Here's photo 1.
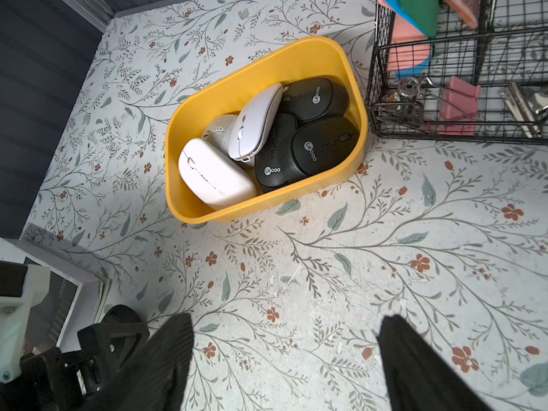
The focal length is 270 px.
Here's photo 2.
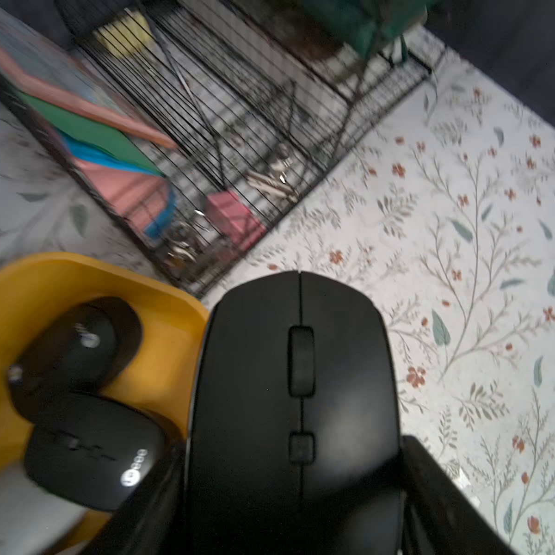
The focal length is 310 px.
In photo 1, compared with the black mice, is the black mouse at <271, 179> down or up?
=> down
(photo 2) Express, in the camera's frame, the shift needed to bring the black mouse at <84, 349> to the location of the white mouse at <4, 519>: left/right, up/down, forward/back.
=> 2.1 centimeters left; 8.4 centimeters down; 3.9 centimeters back
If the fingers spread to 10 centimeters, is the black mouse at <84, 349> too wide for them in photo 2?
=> no
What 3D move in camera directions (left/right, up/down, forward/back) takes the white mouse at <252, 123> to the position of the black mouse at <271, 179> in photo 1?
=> 2.1 centimeters right; 5.9 centimeters down; 0.8 centimeters forward
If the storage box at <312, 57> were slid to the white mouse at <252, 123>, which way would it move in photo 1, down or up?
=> down
